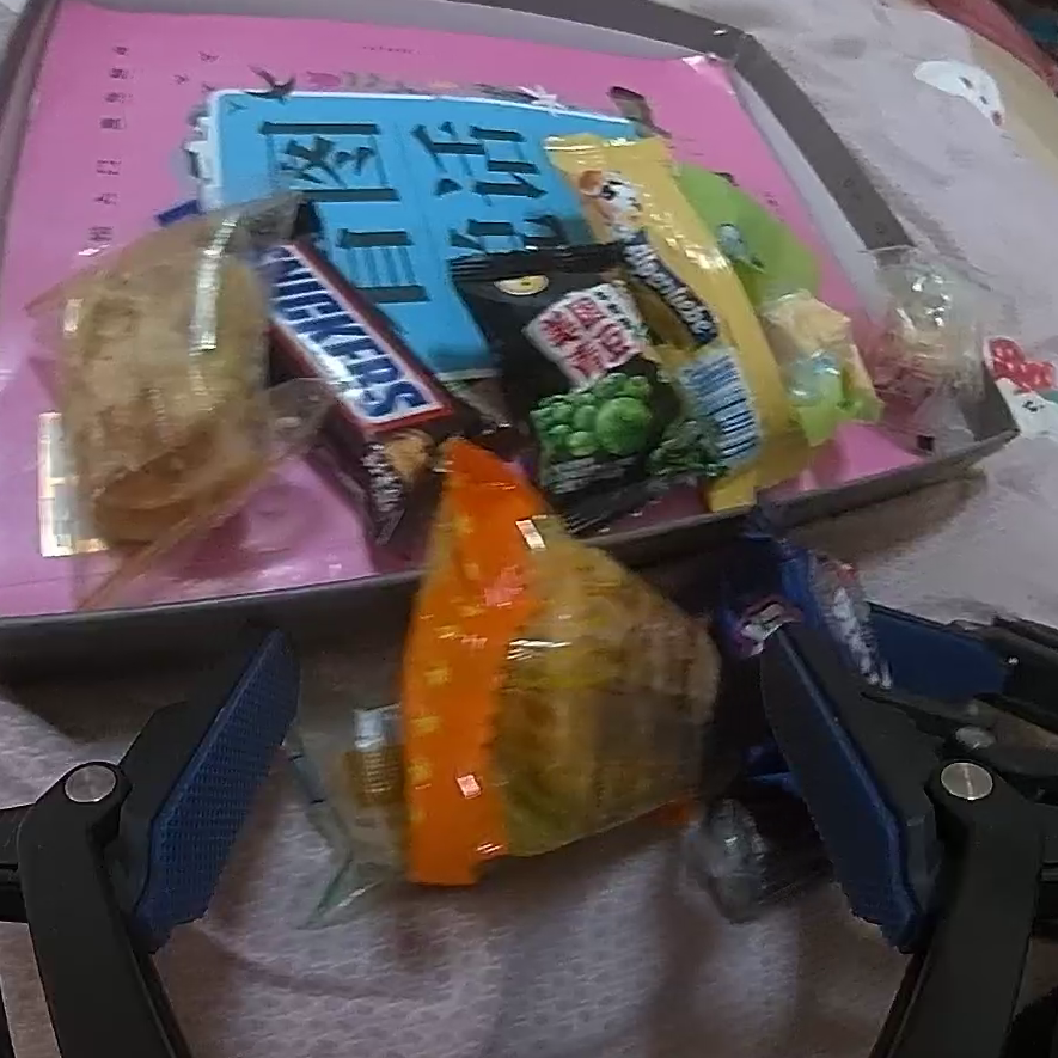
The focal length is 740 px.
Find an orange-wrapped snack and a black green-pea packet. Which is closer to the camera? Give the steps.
Orange-wrapped snack: at (555, 692), depth ≈ 10.1 cm
Black green-pea packet: at (609, 433), depth ≈ 15.6 cm
Comparison: 10.1 < 15.6
Answer: orange-wrapped snack
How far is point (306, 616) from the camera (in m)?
0.117
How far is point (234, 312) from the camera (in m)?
0.125
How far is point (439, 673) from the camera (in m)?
0.098
